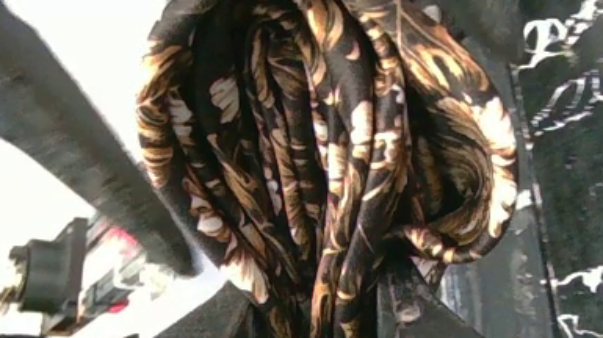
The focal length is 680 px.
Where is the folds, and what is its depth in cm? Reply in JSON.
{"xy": [328, 141], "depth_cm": 10.6}
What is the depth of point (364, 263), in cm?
10.9
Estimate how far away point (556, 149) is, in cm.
34.5
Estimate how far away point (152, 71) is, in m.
0.093
